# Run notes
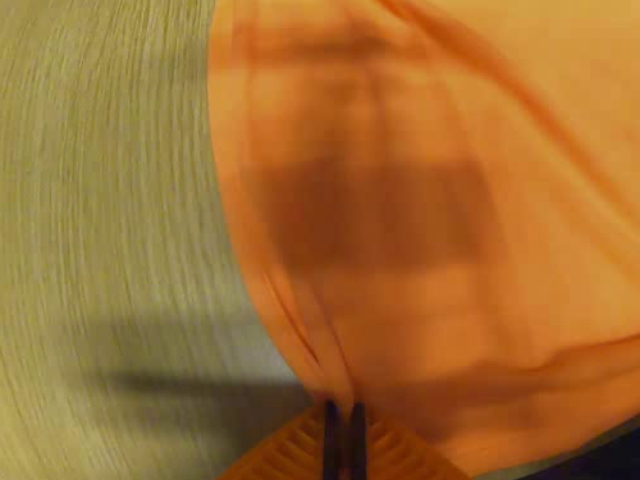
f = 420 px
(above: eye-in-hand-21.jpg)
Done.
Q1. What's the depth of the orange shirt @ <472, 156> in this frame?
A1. 15.2 centimetres

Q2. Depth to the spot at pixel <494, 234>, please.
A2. 14.7 centimetres

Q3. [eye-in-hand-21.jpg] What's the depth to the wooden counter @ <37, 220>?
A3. 14.7 centimetres

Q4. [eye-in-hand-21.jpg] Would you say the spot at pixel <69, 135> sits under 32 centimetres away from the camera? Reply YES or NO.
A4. YES

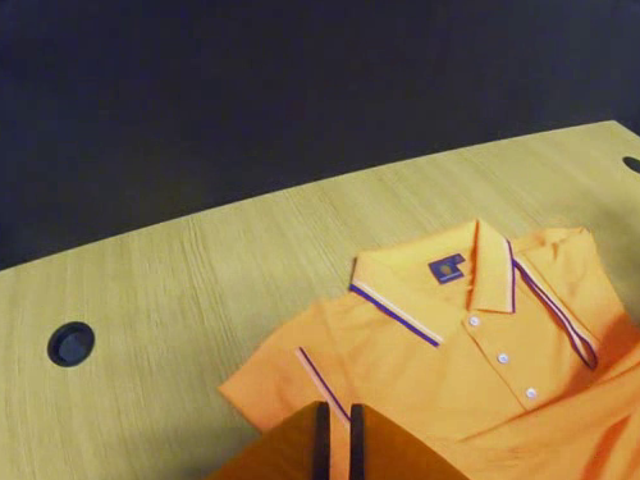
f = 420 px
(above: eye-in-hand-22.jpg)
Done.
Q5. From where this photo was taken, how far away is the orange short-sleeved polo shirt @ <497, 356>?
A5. 32.0 centimetres

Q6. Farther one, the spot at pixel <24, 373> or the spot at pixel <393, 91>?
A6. The spot at pixel <393, 91>

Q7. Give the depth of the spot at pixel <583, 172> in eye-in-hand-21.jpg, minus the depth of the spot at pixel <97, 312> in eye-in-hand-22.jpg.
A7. -22.0 centimetres

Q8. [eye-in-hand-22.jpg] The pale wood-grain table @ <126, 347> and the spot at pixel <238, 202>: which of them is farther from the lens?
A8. The spot at pixel <238, 202>

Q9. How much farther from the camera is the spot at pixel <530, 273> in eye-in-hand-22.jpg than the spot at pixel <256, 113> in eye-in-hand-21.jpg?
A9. 23.0 centimetres

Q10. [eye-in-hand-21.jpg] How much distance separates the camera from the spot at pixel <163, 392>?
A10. 13.8 centimetres

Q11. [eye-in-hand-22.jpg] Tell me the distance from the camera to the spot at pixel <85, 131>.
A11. 33.1 centimetres

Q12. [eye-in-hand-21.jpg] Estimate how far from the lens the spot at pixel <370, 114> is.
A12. 15.4 centimetres

